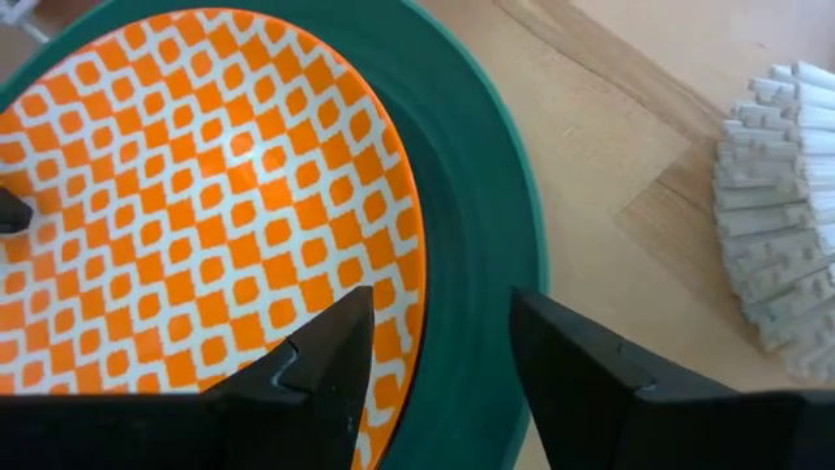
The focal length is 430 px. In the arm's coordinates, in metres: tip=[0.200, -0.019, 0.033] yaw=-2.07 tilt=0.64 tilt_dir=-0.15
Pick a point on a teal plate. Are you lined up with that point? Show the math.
Teal plate: pixel (462, 424)
Going straight down, the gripper lands at: (471, 309)
Offset right in the image ≈ -0.004 m
Offset up in the image ≈ -0.035 m
Image right, in the arm's axes = (cos(yaw), sin(yaw)) = (cos(-2.07), sin(-2.07)) = (-0.479, -0.878)
Image up, in the arm's axes = (-sin(yaw), cos(yaw)) = (0.878, -0.479)
Move = offset right × image right + offset up × image up = -0.004 × (-0.479, -0.878) + (-0.035) × (0.878, -0.479) = (-0.029, 0.020) m
New position = tip + move = (0.200, -0.019) + (-0.029, 0.020) = (0.171, 0.001) m
Length of the move = √((-0.029)² + 0.020²) = 0.035 m
Lined up (within 0.02 m)? 0.035 ≥ 0.02, so no
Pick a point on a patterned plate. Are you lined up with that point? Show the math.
Patterned plate: pixel (204, 162)
Going straight down, the gripper lands at: (471, 309)
Offset right in the image ≈ -0.108 m
Offset up in the image ≈ 0.060 m
Image right, in the arm's axes = (cos(yaw), sin(yaw)) = (cos(-2.07), sin(-2.07)) = (-0.479, -0.878)
Image up, in the arm's axes = (-sin(yaw), cos(yaw)) = (0.878, -0.479)
Move = offset right × image right + offset up × image up = -0.108 × (-0.479, -0.878) + 0.060 × (0.878, -0.479) = (0.104, 0.066) m
New position = tip + move = (0.200, -0.019) + (0.104, 0.066) = (0.304, 0.047) m
Length of the move = √(0.104² + 0.066²) = 0.123 m
Lined up (within 0.02 m)? 0.123 ≥ 0.02, so no
